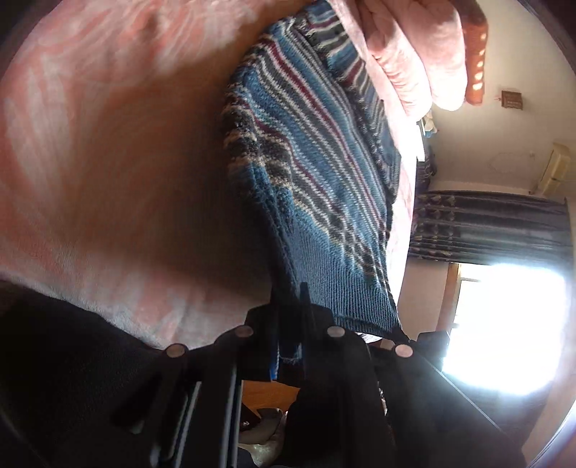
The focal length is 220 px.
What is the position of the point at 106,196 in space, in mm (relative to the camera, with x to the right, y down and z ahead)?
(-110, -24, 96)

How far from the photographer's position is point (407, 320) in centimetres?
212.6

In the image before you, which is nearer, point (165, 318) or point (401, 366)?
point (401, 366)

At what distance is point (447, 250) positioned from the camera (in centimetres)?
209.4

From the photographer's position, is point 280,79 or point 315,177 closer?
point 280,79

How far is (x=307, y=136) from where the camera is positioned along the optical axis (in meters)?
0.250

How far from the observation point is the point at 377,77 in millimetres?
509

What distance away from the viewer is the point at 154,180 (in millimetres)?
121

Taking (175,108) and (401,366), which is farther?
(175,108)

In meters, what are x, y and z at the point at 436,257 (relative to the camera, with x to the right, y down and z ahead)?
(1.684, 0.250, 2.136)

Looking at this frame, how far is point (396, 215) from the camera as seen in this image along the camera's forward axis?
2.157 ft

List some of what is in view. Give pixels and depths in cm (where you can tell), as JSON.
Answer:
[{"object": "pink patterned blanket", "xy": [90, 144]}, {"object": "small blue knitted sweater", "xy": [317, 173], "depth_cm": 26.9}, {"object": "bright window", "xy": [504, 324]}]

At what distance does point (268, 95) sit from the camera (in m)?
0.198

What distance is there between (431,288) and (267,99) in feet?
8.611

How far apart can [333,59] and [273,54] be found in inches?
5.38

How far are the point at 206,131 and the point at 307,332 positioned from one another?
155 millimetres

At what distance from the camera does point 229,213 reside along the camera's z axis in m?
0.170

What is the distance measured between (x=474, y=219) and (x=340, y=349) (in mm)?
2980
